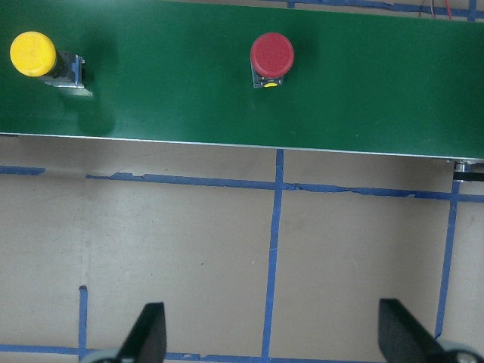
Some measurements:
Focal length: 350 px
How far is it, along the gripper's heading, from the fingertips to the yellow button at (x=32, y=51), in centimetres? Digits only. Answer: 16.1
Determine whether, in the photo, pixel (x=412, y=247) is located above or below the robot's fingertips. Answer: above
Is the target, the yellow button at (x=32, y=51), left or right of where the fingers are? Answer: left
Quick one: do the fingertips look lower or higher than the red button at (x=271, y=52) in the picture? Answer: lower
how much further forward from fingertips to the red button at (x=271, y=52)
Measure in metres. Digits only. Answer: 0.181
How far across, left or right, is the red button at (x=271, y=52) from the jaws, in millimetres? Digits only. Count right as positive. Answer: +13
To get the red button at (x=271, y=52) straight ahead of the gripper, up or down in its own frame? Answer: up
